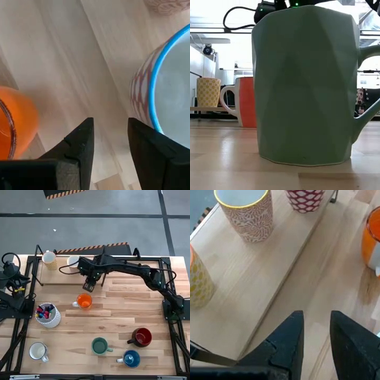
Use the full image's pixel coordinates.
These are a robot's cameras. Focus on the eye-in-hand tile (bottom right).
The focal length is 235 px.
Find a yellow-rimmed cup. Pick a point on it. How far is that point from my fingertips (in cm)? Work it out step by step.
Where the fingertips would meet: pixel (320, 321), depth ≈ 11.0 cm
Yellow-rimmed cup: pixel (245, 196), depth ≈ 39.2 cm
Forward = object depth - fingertip depth = 39.2 - 11.0 = 28.2 cm
Right of the fingertips ≈ -10.0 cm
Down from the fingertips ≈ -16.1 cm
Distance = √(forward² + right² + down²) = √(28.2² + (-10.0)² + (-16.1)²) = 34.0 cm
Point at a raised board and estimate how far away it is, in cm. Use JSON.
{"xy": [261, 286], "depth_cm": 39.6}
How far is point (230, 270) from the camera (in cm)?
40.9
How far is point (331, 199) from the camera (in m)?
0.52
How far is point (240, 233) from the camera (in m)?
0.40
